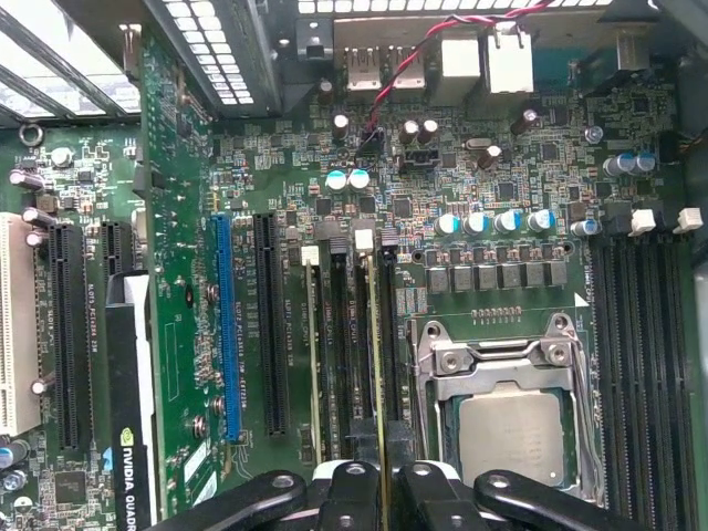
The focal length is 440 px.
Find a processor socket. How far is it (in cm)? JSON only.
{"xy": [511, 425], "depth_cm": 18.1}
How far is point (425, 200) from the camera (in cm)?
18.9
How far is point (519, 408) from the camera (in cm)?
18.1
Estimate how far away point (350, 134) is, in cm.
18.8
